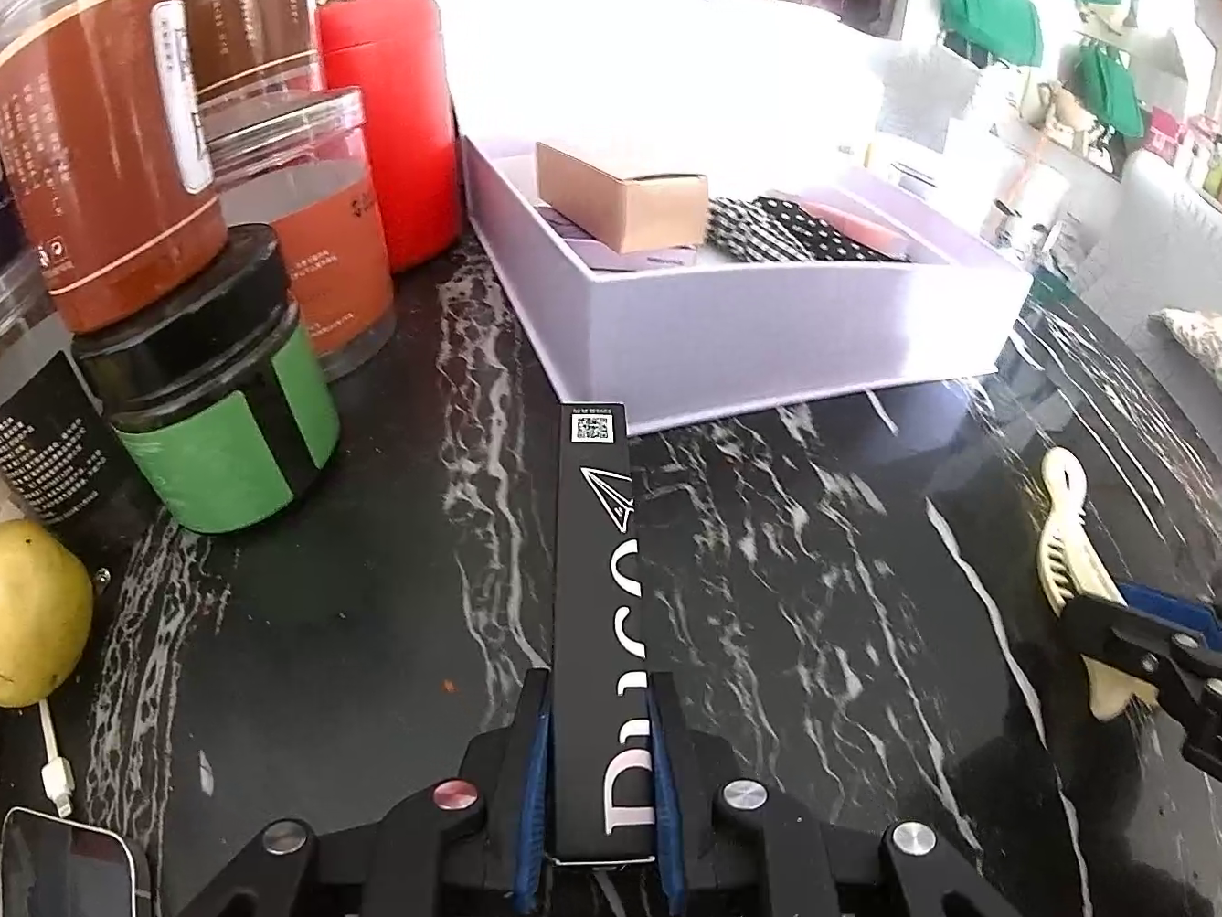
- Looking at this photo directly, which side of the picture is the red canister on, left or right?
- left
- If the photo were flipped horizontally, which side would the red canister be on, right or left?
- right
